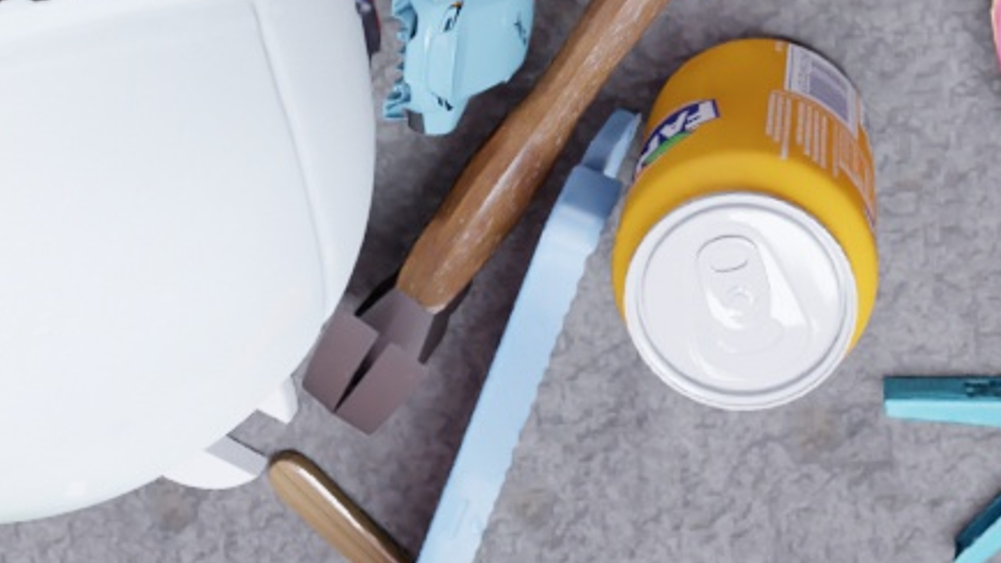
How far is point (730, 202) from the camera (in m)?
0.63
